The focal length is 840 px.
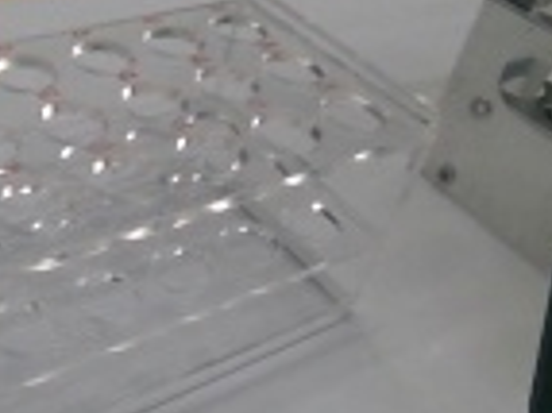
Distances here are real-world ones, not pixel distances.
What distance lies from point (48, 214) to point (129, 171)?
2.7 centimetres

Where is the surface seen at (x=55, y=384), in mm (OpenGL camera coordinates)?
(-53, -43, -196)

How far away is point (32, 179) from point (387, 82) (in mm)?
107

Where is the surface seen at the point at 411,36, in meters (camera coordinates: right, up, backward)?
(0.064, 0.084, -0.448)

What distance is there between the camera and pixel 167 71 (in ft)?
0.74

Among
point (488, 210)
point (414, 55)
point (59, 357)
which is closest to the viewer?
point (59, 357)

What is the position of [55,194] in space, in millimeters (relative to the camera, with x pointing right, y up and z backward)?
(-47, 3, -174)

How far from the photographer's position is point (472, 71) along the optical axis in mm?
322

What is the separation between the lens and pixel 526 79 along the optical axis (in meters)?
0.31

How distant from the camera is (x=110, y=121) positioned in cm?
20.1

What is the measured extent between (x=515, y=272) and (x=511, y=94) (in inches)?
2.43

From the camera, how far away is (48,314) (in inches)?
7.02

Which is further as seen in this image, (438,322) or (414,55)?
(414,55)

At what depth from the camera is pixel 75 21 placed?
38.2 cm

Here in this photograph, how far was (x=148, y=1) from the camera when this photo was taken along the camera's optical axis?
415 millimetres

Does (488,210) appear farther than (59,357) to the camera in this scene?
Yes

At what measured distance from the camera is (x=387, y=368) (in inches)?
10.29

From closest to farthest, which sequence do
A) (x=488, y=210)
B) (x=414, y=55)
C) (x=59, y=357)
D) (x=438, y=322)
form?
(x=59, y=357) < (x=438, y=322) < (x=488, y=210) < (x=414, y=55)

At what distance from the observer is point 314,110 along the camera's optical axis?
0.747 feet

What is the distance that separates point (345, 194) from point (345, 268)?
1.49 inches

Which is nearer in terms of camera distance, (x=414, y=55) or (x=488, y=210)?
(x=488, y=210)

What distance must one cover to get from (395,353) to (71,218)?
13.1 centimetres
